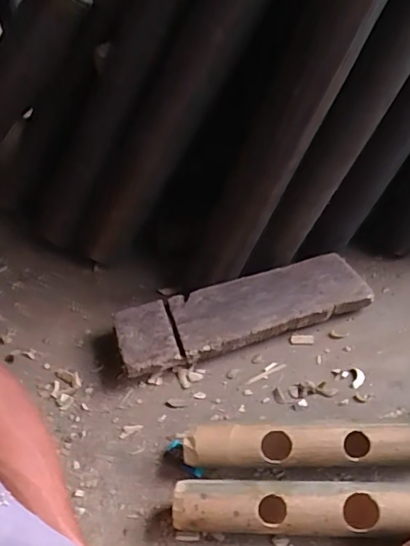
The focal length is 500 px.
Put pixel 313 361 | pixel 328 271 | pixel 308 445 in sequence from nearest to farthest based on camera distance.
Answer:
1. pixel 308 445
2. pixel 313 361
3. pixel 328 271

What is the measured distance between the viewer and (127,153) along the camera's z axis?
0.792 m

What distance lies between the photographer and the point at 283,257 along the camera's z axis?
71.0cm

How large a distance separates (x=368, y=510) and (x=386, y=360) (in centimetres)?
22.5

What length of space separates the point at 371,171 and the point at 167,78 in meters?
0.292

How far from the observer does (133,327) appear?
0.646 metres

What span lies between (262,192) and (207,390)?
10.82 inches

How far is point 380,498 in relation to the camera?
1.420 feet

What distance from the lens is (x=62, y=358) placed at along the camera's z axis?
2.253 ft

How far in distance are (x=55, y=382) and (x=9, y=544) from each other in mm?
424

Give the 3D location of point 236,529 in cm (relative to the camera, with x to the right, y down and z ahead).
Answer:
(2.9, 24.2, 44.8)

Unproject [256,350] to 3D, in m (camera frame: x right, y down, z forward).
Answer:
(0.068, 0.103, 0.644)

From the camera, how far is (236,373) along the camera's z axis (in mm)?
627

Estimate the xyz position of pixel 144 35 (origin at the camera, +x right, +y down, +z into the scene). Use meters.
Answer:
(-0.079, -0.314, 0.692)

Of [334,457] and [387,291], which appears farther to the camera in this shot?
[387,291]

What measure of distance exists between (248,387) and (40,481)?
31.7 centimetres

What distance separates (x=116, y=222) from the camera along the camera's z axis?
847 millimetres

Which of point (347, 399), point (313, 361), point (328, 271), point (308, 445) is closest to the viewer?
point (308, 445)

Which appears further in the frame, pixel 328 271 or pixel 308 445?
pixel 328 271

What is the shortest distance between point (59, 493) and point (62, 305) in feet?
1.483

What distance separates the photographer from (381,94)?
53.0 cm

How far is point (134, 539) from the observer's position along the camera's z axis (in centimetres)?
48.1

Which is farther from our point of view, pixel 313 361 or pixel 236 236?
pixel 236 236
